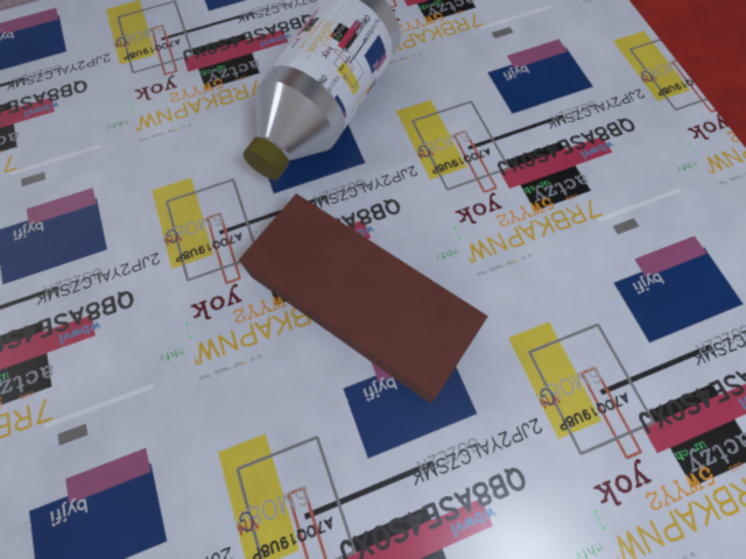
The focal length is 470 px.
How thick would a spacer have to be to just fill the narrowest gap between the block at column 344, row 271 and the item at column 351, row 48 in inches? 0.8
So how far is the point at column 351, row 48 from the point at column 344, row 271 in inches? 6.4
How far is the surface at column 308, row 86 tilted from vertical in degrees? 69
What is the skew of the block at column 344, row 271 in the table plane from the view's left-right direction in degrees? 35
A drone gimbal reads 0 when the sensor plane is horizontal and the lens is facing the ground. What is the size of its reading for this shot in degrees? 20
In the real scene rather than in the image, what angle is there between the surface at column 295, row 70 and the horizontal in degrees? 3
